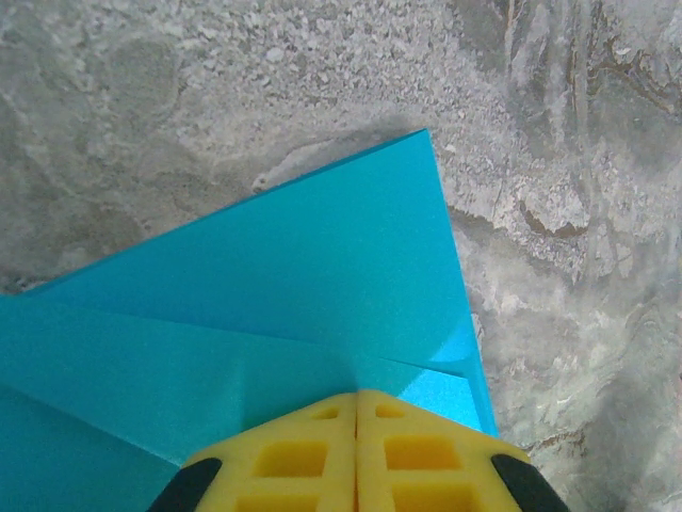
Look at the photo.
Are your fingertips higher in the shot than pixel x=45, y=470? Yes.
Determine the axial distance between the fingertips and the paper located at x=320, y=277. 0.6 centimetres more.
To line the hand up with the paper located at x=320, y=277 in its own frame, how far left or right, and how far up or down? The gripper should go 0.7 centimetres to the left and 3.1 centimetres up.
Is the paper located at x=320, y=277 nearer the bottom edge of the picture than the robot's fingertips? No.
